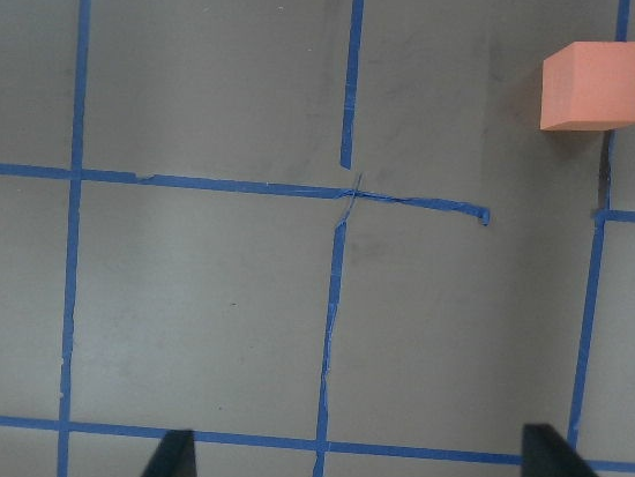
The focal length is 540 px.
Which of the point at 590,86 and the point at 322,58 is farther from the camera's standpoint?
the point at 322,58

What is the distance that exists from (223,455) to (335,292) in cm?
19.1

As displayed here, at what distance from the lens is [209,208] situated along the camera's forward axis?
0.493 metres

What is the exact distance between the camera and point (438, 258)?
0.496 m

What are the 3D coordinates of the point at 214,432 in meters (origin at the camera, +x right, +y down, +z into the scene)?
(-0.099, 0.185, 0.508)

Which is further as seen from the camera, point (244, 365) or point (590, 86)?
point (244, 365)

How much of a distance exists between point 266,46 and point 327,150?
4.21 inches

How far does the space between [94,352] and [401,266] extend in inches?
11.80

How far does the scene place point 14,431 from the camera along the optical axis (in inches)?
20.00

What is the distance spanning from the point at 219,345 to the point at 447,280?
0.726 feet

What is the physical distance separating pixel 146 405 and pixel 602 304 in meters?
0.439

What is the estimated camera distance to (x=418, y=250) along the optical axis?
496mm

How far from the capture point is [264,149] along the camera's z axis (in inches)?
19.23

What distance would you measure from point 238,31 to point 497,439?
448 millimetres

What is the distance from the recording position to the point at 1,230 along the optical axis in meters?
0.494

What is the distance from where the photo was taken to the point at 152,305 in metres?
0.499

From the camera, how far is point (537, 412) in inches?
19.96

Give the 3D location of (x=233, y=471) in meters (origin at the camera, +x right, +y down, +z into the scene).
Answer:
(-0.080, 0.224, 0.511)

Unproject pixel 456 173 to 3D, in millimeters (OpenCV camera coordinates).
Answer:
(127, -59, 490)

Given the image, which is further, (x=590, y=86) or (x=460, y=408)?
(x=460, y=408)

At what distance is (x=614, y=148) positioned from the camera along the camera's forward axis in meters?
0.489
